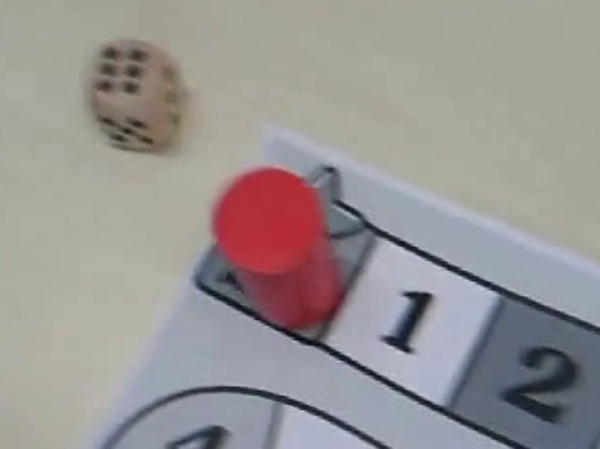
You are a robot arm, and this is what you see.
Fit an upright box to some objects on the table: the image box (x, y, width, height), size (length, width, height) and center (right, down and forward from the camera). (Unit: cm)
wooden die: [87, 39, 97, 114], [3.1, 3.0, 3.0], [-5.9, -4.4, 34.2] cm

